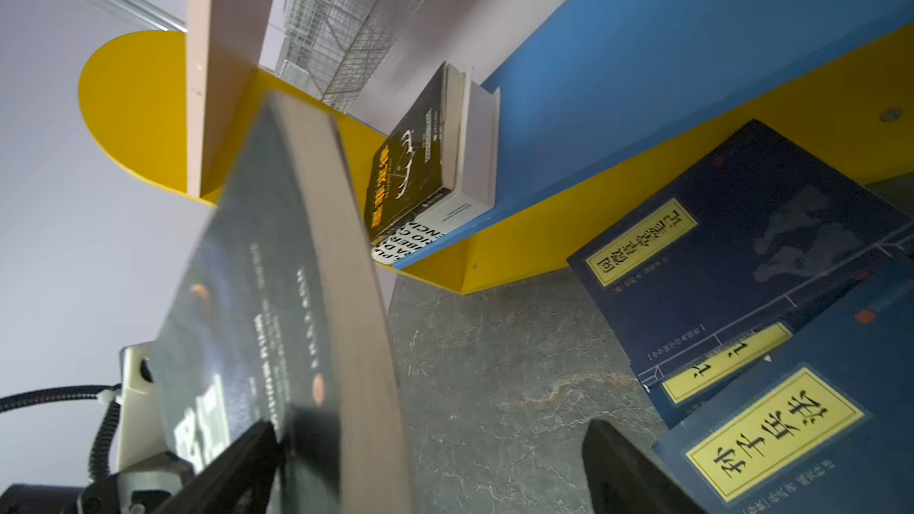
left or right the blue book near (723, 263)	right
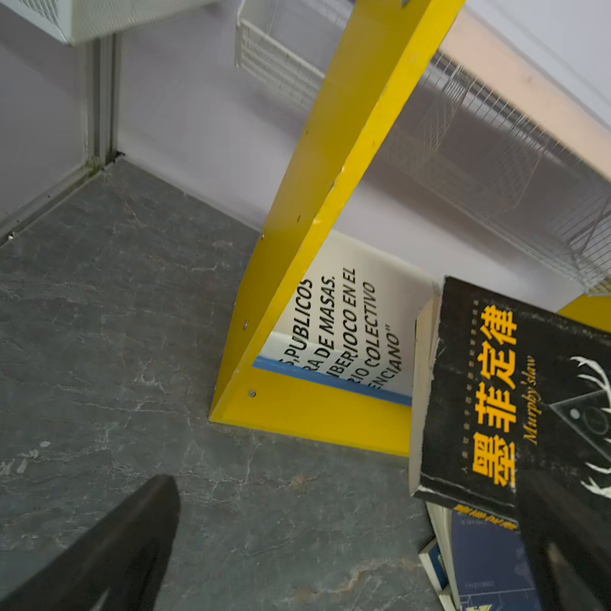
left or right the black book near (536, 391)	right
